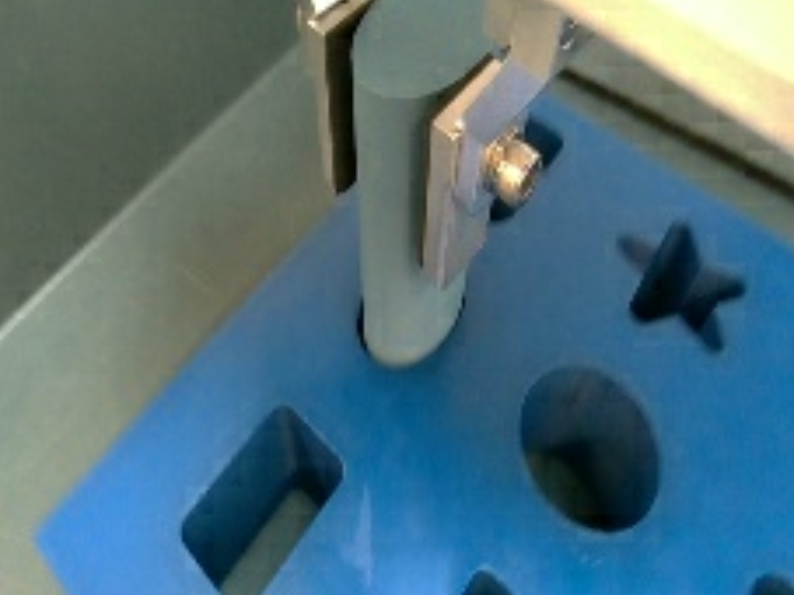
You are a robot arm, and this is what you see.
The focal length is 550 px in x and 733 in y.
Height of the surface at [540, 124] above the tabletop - 4.9 centimetres.
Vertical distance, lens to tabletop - 20.1 centimetres.
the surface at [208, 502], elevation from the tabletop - 4.6 centimetres.
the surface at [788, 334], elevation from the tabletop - 5.0 centimetres.
